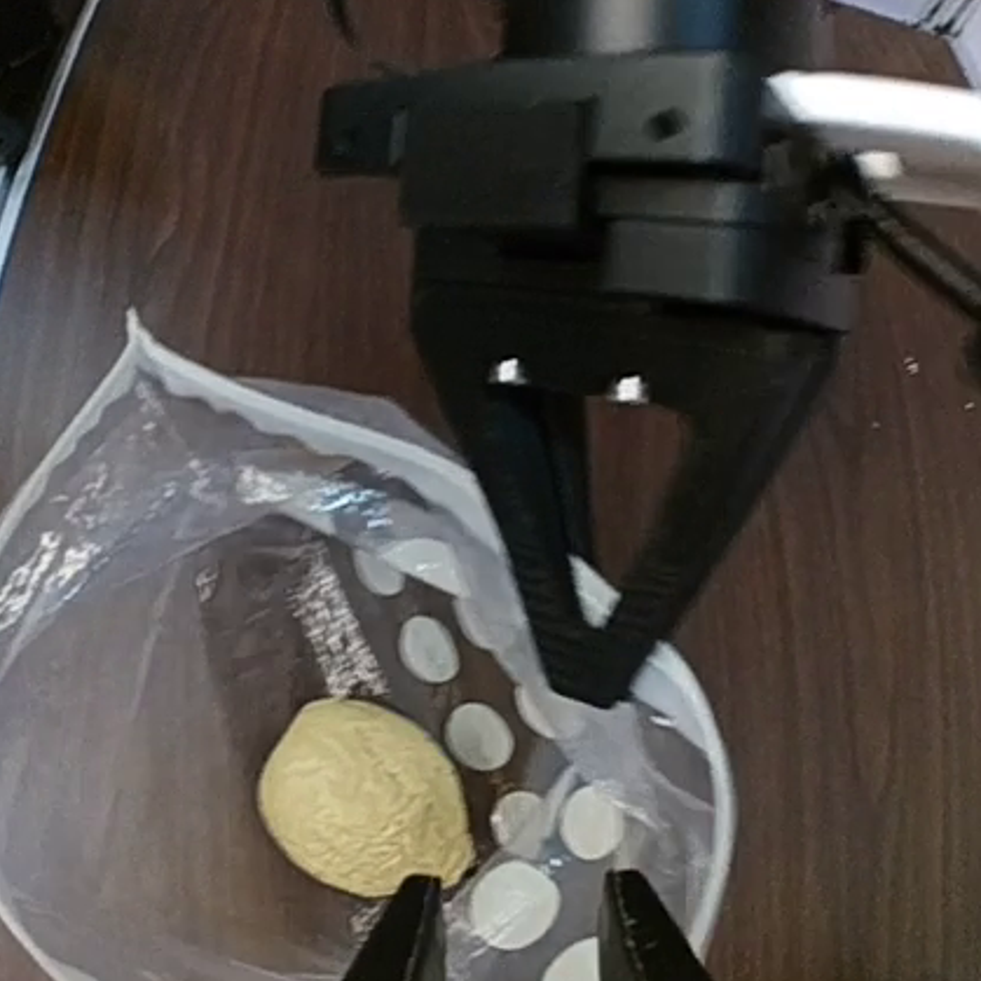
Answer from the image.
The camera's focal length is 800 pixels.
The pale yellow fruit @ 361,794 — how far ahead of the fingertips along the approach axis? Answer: 129 mm
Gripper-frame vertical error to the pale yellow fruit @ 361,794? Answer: Down by 113 mm
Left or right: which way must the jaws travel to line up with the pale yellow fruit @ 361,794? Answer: Left
